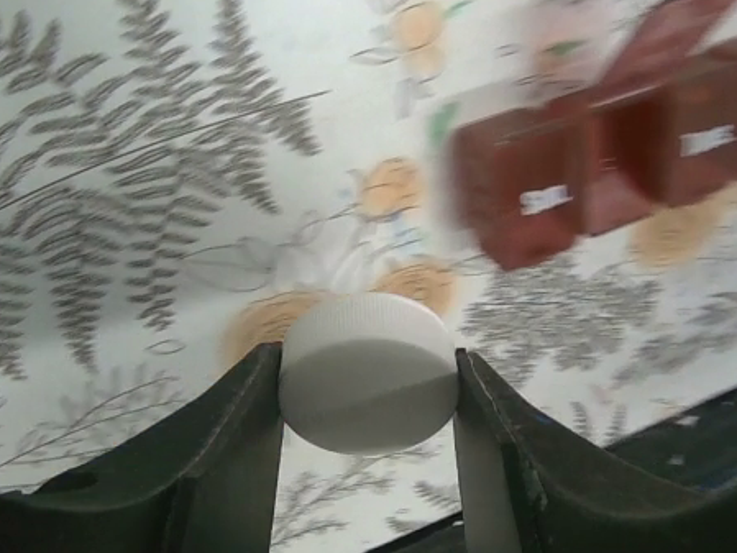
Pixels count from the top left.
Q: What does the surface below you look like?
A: It is a pale surface printed with fern leaves, other plants and orange flowers.
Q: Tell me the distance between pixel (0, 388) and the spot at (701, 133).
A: ~20.5 cm
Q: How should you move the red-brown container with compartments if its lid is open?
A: Keep it level so nothing spills out.
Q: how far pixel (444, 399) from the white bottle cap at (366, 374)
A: ~1.8 cm
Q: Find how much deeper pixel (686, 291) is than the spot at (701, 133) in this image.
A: ~7.1 cm
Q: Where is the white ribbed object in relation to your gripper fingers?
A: It is held between the two dark gripper fingers.
